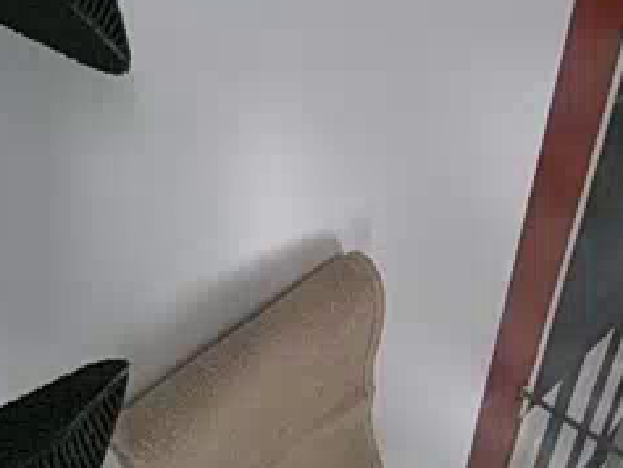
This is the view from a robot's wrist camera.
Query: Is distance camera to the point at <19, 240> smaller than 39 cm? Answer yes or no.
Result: yes
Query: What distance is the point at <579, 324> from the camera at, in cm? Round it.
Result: I'd estimate 382 cm.
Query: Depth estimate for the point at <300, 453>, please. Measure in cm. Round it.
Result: Depth: 41 cm.
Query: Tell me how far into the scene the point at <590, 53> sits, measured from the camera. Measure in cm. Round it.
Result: About 236 cm.
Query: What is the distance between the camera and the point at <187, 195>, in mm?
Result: 281 mm from the camera.
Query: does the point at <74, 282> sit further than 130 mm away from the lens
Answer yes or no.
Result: yes
